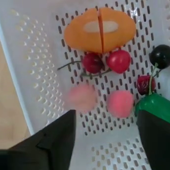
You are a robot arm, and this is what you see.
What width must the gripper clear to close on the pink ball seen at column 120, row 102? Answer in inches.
About 1.1 inches
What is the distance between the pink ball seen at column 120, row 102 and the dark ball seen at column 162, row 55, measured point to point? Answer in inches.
About 2.6 inches
